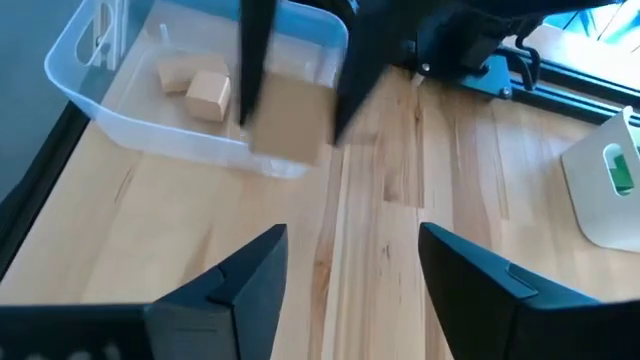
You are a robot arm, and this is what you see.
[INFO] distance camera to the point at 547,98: 42.3 cm
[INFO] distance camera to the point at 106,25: 27.7 cm
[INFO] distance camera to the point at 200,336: 4.8 cm
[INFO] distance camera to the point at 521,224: 34.7 cm
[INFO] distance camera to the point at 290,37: 35.6 cm
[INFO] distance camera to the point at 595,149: 35.9 cm
